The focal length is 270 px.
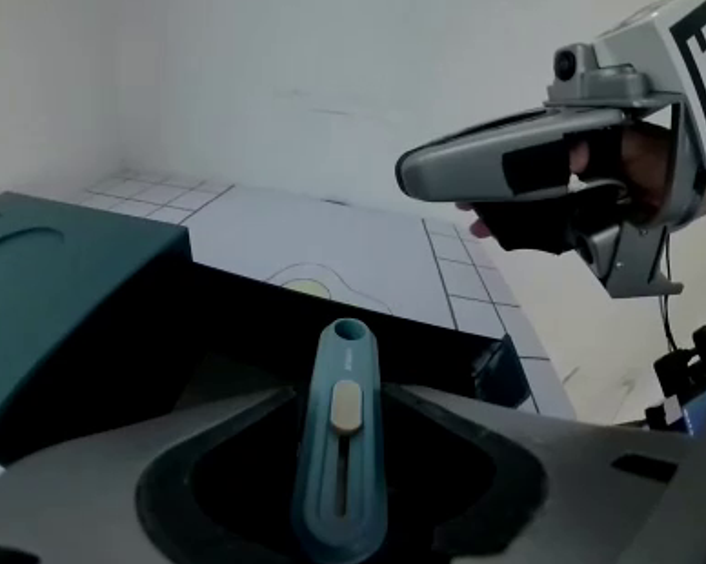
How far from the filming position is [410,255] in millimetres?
301

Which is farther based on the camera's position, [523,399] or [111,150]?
[111,150]

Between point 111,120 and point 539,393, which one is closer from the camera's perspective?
point 539,393

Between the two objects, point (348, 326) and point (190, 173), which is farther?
point (190, 173)

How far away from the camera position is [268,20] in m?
0.253

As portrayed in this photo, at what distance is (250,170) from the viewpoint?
1.227 ft

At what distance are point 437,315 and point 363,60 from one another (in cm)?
31.6

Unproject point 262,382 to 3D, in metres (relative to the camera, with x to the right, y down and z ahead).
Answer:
(-0.061, 0.070, 0.178)

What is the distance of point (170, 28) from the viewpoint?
246mm

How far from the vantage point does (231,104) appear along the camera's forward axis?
31.7 centimetres

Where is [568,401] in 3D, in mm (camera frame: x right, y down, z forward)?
(164, 93, 175)

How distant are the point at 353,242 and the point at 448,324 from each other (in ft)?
0.451

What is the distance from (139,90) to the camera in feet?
0.965

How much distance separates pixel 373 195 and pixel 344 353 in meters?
0.316

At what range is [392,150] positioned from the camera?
349 millimetres

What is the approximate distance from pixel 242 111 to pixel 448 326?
1.226 feet

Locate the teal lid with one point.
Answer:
(22, 292)

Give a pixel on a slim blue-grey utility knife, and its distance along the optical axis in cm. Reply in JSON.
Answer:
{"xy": [346, 437], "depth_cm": 9.1}

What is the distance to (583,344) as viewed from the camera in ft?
1.791
